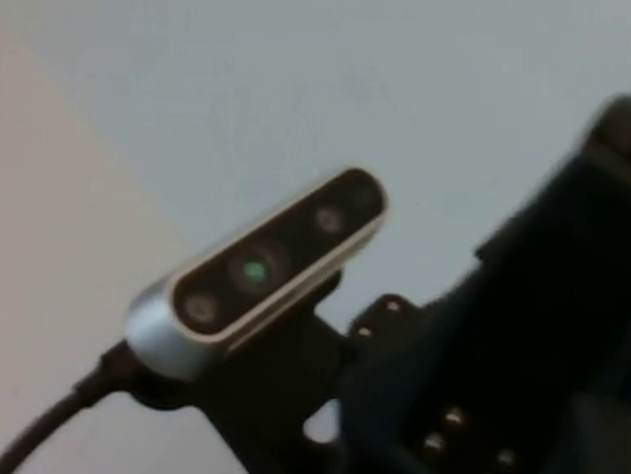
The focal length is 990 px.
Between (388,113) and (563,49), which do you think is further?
(388,113)

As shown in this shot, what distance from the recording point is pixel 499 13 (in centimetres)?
77.1

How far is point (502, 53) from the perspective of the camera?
0.781 metres

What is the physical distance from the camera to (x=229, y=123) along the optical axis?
0.972m

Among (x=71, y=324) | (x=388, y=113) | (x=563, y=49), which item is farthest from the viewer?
(x=71, y=324)

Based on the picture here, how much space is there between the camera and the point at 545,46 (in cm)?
75.9

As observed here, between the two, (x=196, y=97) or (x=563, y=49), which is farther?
(x=196, y=97)

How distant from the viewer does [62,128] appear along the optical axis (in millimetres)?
1049

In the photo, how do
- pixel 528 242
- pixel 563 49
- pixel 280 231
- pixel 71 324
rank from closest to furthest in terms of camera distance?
1. pixel 528 242
2. pixel 280 231
3. pixel 563 49
4. pixel 71 324

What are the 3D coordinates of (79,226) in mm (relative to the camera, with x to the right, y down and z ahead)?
(-237, -11, 1023)

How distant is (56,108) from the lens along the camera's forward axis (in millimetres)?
1054

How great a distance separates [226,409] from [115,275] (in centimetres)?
78.8

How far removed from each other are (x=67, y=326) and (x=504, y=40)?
50.6 cm

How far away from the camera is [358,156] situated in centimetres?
90.0

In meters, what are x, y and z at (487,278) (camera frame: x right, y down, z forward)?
(0.030, 0.007, 0.170)

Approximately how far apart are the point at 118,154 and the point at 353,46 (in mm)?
338

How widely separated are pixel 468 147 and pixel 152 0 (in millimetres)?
355

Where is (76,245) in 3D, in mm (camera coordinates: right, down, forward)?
(-238, 8, 1017)

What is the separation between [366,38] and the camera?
0.851 meters

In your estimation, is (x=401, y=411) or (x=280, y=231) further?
(x=280, y=231)

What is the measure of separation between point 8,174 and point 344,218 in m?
0.791

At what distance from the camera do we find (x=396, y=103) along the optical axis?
0.857 metres
